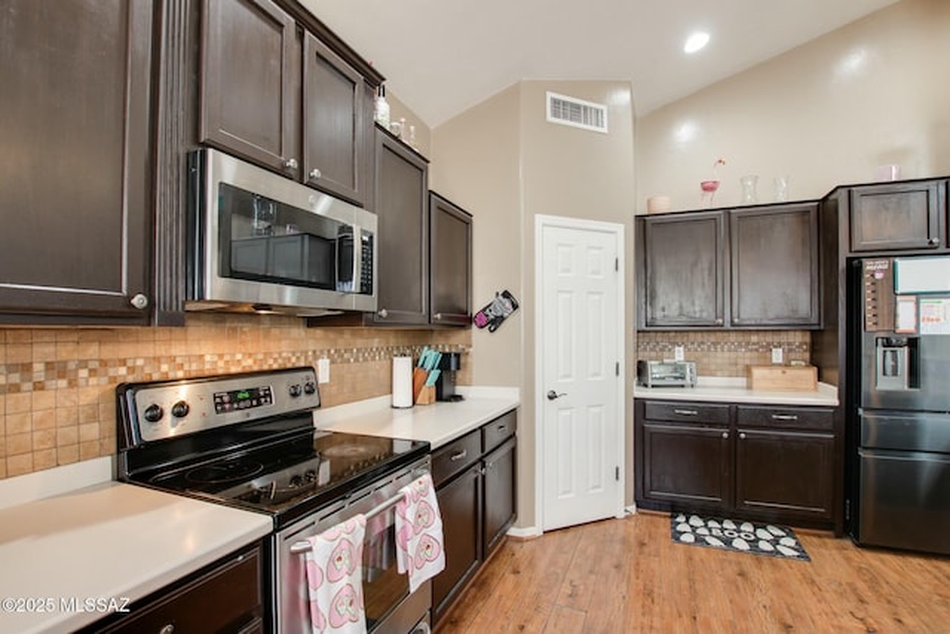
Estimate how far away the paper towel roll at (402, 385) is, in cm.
259.6
